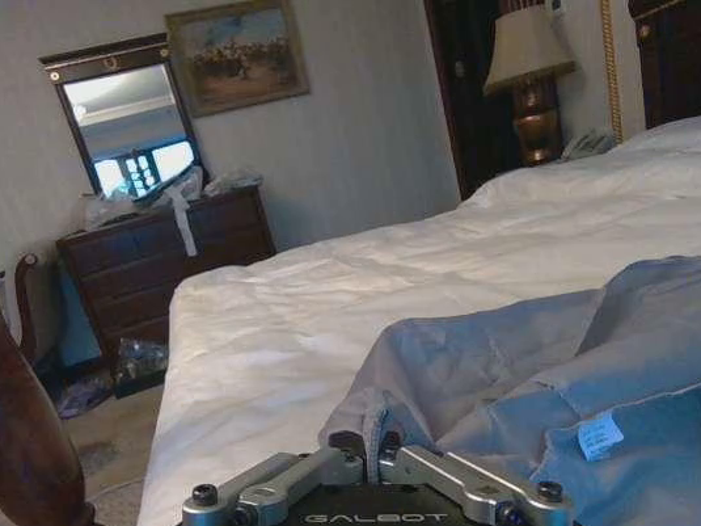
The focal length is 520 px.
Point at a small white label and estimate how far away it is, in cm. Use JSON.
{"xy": [599, 433], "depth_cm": 28.2}
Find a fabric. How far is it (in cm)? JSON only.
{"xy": [634, 367], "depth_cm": 30.4}
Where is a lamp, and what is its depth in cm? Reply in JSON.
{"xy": [530, 55], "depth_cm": 240.7}
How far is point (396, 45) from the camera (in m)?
3.657
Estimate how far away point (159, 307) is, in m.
3.063
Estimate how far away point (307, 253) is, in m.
1.569
